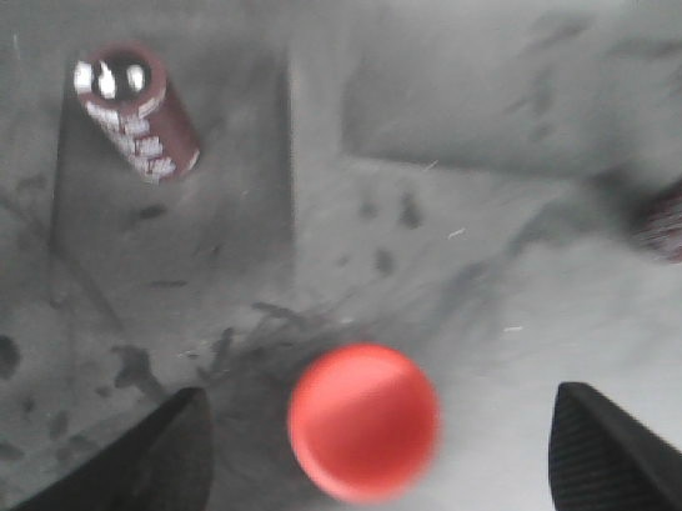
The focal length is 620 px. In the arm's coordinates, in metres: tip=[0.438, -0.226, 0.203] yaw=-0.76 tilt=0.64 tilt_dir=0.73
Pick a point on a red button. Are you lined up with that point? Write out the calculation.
Red button: pixel (365, 405)
Where the gripper would land if it went straight down: (374, 429)
Error right in the picture ≈ -0.003 m
Error up in the picture ≈ 0.007 m
Picture right, in the arm's axes = (cos(yaw), sin(yaw)) = (cos(-0.76), sin(-0.76)) = (0.725, -0.689)
Picture up, in the arm's axes = (-sin(yaw), cos(yaw)) = (0.689, 0.725)
Move = error right × picture right + error up × picture up = -0.003 × (0.725, -0.689) + 0.007 × (0.689, 0.725) = (0.003, 0.007) m
Goal = tip + move = (0.438, -0.226) + (0.003, 0.007) = (0.441, -0.219) m
Length of the move = √(0.003² + 0.007²) = 0.008 m
Lined up (within 0.02 m)? 0.008 < 0.02, so yes
